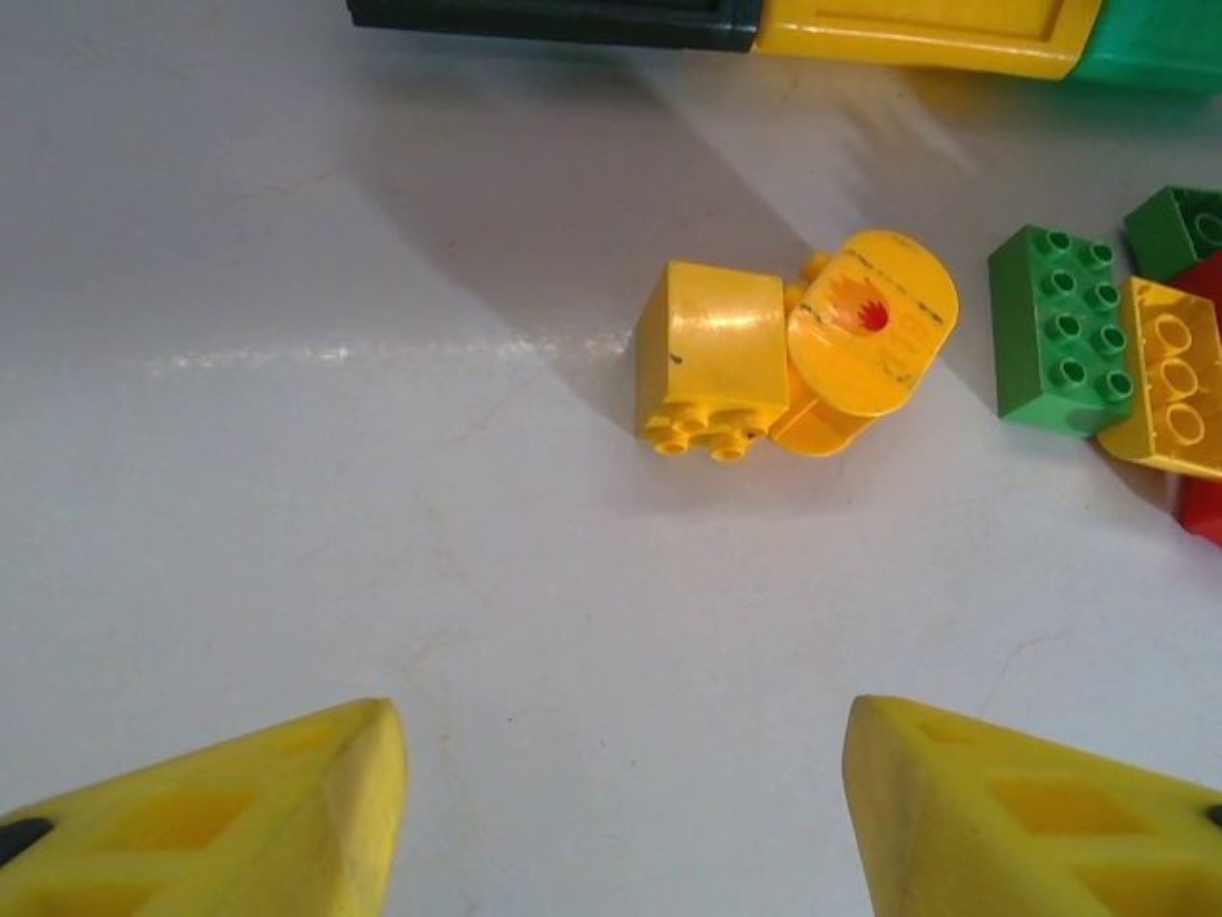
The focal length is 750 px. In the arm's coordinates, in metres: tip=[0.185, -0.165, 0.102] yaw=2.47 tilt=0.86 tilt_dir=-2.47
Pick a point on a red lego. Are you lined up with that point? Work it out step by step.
Red lego: pixel (1194, 520)
Going straight down, the gripper lands at: (528, 747)
Error right in the picture ≈ 0.207 m
Error up in the picture ≈ 0.064 m
Picture right, in the arm's axes = (cos(yaw), sin(yaw)) = (cos(2.47), sin(2.47)) = (-0.783, 0.622)
Picture up, in the arm's axes = (-sin(yaw), cos(yaw)) = (-0.622, -0.783)
Move = error right × picture right + error up × picture up = 0.207 × (-0.783, 0.622) + 0.064 × (-0.622, -0.783) = (-0.202, 0.079) m
Target = tip + move = (0.185, -0.165) + (-0.202, 0.079) = (-0.017, -0.086) m
Length of the move = √((-0.202)² + 0.079²) = 0.217 m
Lined up (within 0.02 m)? 0.217 ≥ 0.02, so no
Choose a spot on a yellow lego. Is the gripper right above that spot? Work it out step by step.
Yellow lego: pixel (1173, 430)
Going straight down, the gripper lands at: (528, 747)
Error right in the picture ≈ 0.186 m
Error up in the picture ≈ 0.085 m
Picture right, in the arm's axes = (cos(yaw), sin(yaw)) = (cos(2.47), sin(2.47)) = (-0.783, 0.622)
Picture up, in the arm's axes = (-sin(yaw), cos(yaw)) = (-0.622, -0.783)
Move = error right × picture right + error up × picture up = 0.186 × (-0.783, 0.622) + 0.085 × (-0.622, -0.783) = (-0.199, 0.049) m
Target = tip + move = (0.185, -0.165) + (-0.199, 0.049) = (-0.014, -0.116) m
Length of the move = √((-0.199)² + 0.049²) = 0.205 m
Lined up (within 0.02 m)? 0.205 ≥ 0.02, so no
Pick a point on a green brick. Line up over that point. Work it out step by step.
Green brick: pixel (1058, 339)
Going straight down, the gripper lands at: (528, 747)
Error right in the picture ≈ 0.154 m
Error up in the picture ≈ 0.113 m
Picture right, in the arm's axes = (cos(yaw), sin(yaw)) = (cos(2.47), sin(2.47)) = (-0.783, 0.622)
Picture up, in the arm's axes = (-sin(yaw), cos(yaw)) = (-0.622, -0.783)
Move = error right × picture right + error up × picture up = 0.154 × (-0.783, 0.622) + 0.113 × (-0.622, -0.783) = (-0.191, 0.007) m
Target = tip + move = (0.185, -0.165) + (-0.191, 0.007) = (-0.006, -0.158) m
Length of the move = √((-0.191)² + 0.007²) = 0.191 m
Already lined up (within 0.02 m)? 0.191 ≥ 0.02, so no
